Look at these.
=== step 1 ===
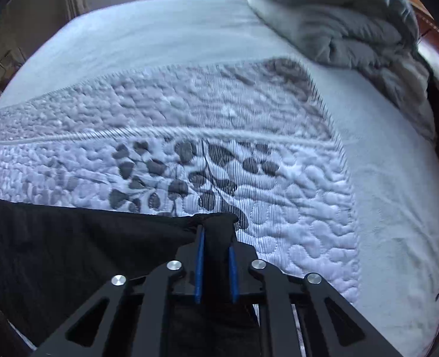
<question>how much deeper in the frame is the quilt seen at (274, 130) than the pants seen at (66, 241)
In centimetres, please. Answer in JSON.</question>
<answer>{"estimate_cm": 8.4}</answer>
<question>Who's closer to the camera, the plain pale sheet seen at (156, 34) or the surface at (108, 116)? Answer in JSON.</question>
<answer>{"estimate": "surface at (108, 116)"}</answer>
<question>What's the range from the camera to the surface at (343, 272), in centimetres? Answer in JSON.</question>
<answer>{"estimate_cm": 14.5}</answer>
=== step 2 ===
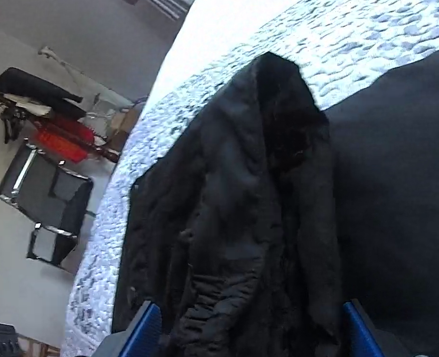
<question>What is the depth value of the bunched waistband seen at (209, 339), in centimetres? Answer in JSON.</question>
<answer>{"estimate_cm": 9.0}</answer>
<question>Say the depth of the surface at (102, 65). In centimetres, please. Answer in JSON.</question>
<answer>{"estimate_cm": 236.6}</answer>
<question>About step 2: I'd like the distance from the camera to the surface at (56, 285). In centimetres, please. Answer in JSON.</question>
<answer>{"estimate_cm": 189.9}</answer>
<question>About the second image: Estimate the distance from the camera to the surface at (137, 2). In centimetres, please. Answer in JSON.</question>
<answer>{"estimate_cm": 191.6}</answer>
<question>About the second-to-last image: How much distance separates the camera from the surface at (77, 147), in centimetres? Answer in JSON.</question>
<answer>{"estimate_cm": 19.9}</answer>
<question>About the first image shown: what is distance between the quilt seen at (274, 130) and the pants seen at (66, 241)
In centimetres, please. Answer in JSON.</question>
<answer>{"estimate_cm": 27.7}</answer>
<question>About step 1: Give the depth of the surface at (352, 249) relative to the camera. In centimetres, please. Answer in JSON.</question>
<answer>{"estimate_cm": 15.6}</answer>
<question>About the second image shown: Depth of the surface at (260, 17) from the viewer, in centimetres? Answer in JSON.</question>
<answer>{"estimate_cm": 59.4}</answer>
